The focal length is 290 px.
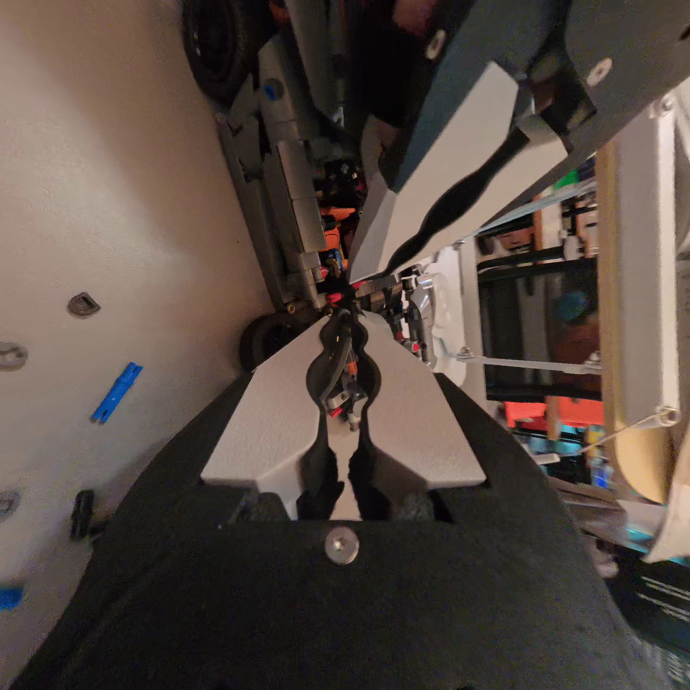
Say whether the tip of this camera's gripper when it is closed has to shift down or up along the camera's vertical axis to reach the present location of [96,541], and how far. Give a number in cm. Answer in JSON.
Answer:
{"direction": "down", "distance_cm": 9.0}

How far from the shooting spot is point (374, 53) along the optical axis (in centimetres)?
9.5

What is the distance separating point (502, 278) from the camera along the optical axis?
1058 millimetres

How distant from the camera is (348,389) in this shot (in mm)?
191

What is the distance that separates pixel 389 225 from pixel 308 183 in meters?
0.050

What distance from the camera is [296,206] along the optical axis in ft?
0.448

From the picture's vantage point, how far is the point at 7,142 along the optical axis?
0.099m

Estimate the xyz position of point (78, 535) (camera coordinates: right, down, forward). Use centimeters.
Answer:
(-9.7, 6.9, 10.5)

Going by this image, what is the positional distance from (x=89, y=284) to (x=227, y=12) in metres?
0.127

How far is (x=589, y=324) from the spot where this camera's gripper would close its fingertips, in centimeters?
132.3

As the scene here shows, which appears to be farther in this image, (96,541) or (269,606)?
(96,541)

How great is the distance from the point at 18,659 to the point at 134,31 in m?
0.245

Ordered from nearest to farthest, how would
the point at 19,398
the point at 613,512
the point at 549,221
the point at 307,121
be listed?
1. the point at 19,398
2. the point at 307,121
3. the point at 549,221
4. the point at 613,512

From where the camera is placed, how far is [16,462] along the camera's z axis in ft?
0.321

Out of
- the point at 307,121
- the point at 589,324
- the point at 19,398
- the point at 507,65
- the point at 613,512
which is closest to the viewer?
the point at 507,65

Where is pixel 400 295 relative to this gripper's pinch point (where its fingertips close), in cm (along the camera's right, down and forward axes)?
(3.9, -2.1, 5.6)

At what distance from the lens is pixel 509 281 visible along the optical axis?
105.8 cm

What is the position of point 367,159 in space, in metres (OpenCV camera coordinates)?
(0.011, -0.086, 0.133)

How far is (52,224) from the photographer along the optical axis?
106 millimetres

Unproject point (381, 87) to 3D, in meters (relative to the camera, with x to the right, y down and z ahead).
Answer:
(0.012, -0.086, 0.097)

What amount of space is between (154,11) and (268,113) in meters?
0.074

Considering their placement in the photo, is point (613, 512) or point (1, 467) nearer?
point (1, 467)

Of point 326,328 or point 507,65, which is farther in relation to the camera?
point 326,328

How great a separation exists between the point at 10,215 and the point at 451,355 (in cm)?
35.6

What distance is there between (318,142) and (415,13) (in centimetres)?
6.1

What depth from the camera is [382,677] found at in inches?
1.46

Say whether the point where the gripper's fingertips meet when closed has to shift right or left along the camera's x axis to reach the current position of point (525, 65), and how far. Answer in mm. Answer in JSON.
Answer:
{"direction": "right", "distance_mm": 48}
